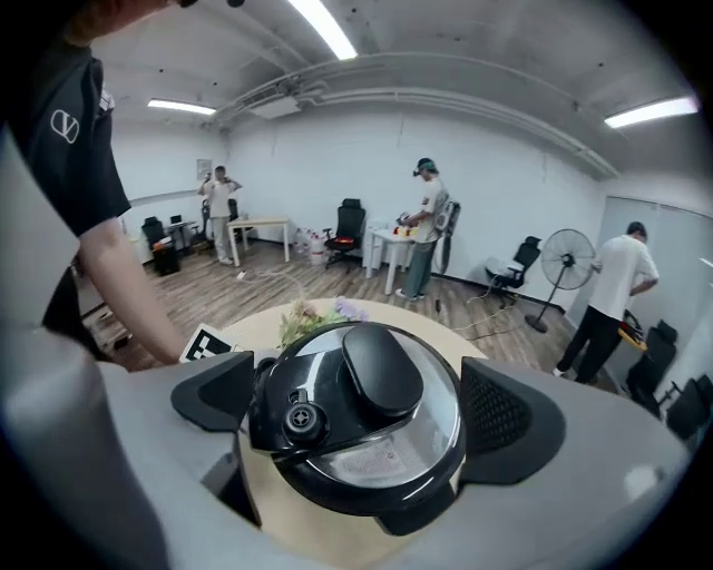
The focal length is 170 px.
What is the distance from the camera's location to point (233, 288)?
2.096 meters

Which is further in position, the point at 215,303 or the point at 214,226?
the point at 214,226

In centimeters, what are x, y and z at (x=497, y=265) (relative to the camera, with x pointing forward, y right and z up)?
(209.5, 215.9, 20.1)

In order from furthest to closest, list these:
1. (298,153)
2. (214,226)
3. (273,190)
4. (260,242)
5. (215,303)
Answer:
(260,242) → (273,190) → (298,153) → (214,226) → (215,303)

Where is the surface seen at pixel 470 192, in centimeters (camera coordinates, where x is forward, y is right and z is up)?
(222.4, 187.2, 140.5)

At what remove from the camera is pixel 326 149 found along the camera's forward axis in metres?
2.715

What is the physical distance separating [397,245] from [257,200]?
3.780 m

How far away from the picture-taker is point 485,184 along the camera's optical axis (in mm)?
2087

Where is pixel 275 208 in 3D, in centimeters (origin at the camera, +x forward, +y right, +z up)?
(359.2, -186.7, 165.7)

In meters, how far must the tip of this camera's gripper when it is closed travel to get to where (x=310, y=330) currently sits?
0.429

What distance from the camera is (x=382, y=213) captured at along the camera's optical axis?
2858mm

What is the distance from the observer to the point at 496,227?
226.2 cm

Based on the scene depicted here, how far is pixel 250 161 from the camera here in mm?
3367

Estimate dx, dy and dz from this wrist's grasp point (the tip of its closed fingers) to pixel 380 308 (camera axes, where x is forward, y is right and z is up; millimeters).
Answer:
(615, 119, -79)

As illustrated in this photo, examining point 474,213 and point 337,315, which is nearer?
point 337,315

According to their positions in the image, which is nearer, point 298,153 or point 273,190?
point 298,153

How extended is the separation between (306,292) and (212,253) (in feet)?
9.999

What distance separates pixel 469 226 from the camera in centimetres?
243.5

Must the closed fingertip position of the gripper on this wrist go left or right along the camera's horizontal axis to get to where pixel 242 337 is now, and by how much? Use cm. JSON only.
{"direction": "left", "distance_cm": 36.4}

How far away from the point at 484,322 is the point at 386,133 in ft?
10.702

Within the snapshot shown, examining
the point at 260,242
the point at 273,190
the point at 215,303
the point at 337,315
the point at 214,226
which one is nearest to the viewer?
the point at 337,315

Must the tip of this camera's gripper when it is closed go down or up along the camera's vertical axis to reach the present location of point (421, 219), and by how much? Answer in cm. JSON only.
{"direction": "up", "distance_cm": 69.2}

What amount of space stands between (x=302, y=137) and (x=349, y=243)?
2495mm

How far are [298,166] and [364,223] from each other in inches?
74.59

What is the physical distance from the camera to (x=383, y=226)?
112.63 inches

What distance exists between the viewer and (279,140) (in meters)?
2.928

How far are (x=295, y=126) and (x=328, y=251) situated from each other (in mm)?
2805
